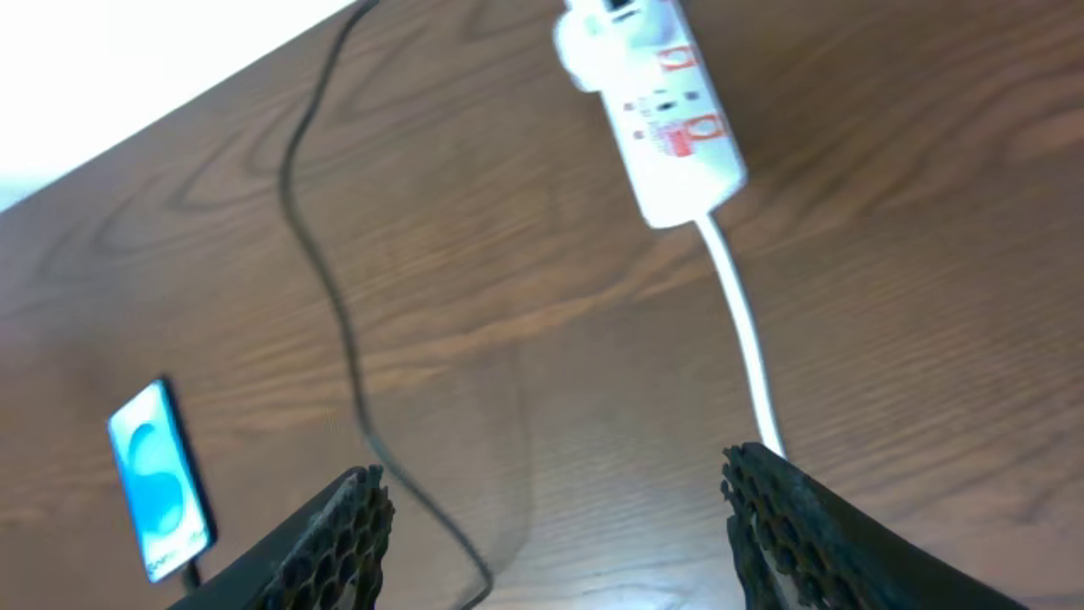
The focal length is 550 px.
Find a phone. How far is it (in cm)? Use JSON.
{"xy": [160, 476], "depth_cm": 46.6}
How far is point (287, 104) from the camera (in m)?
0.501
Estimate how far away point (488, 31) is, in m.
0.441
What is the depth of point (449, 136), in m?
0.436
